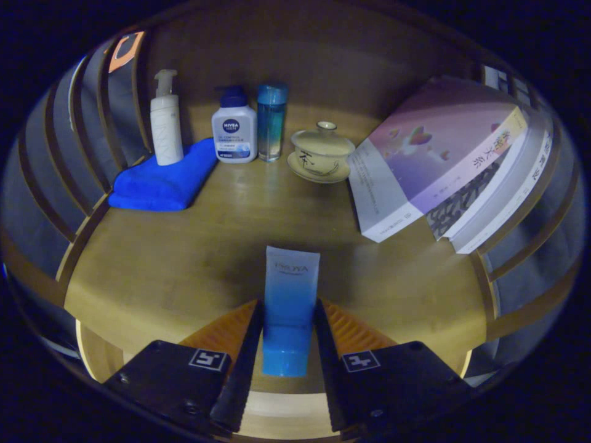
the white pump bottle at (165, 120) or the wooden countertop at (172, 270) nearer to camera
the wooden countertop
the blue cap at (233, 98) or the teal bottle at (270, 120) nearer to camera
the blue cap
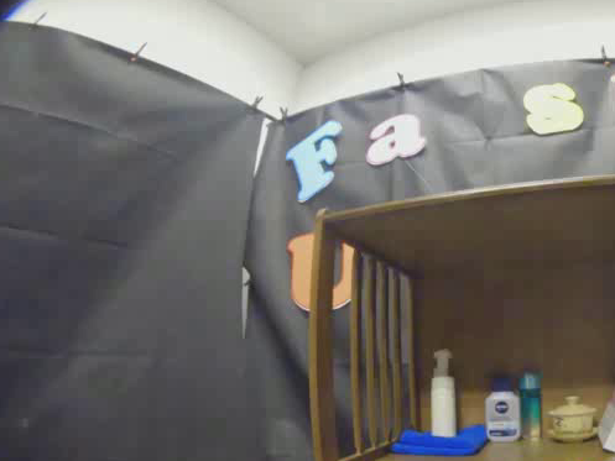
the white pump bottle at (443, 393) or the spot at pixel (552, 94) nearer to camera
the white pump bottle at (443, 393)
the spot at pixel (329, 184) or the wooden cabinet at (538, 359) nearer to camera
the wooden cabinet at (538, 359)
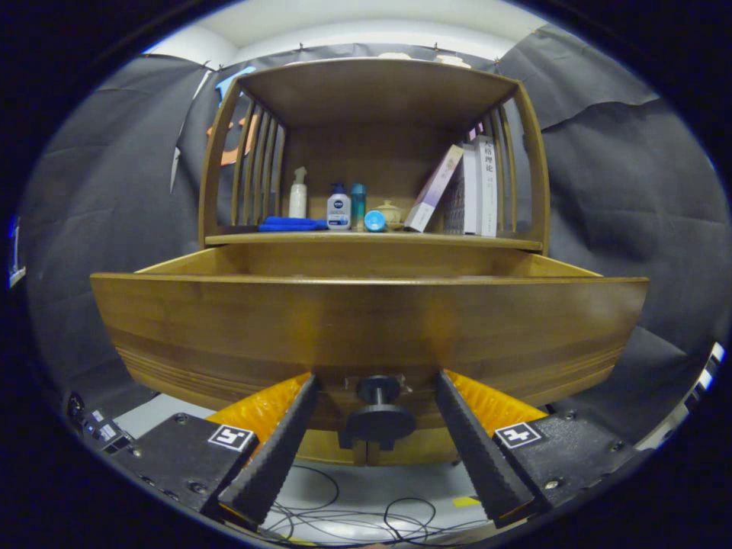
the spot at pixel (444, 309) or the countertop at (492, 242) nearer to camera
the spot at pixel (444, 309)
the spot at pixel (377, 319) or the lotion bottle at (338, 210) nearer to camera
the spot at pixel (377, 319)
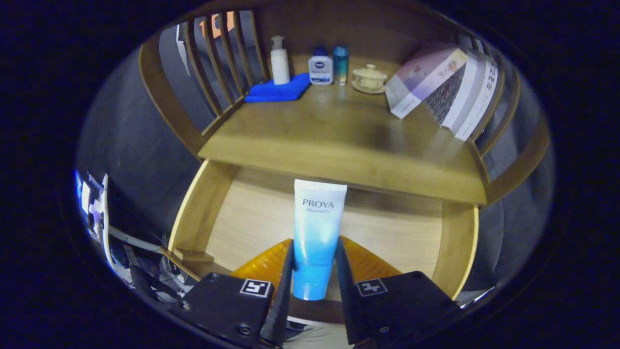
the spot at pixel (346, 178) or the white pump bottle at (279, 61) nearer to camera
the spot at pixel (346, 178)
the folded blue cloth at (277, 91) or the white-and-blue tube at (317, 238) nearer to camera
the white-and-blue tube
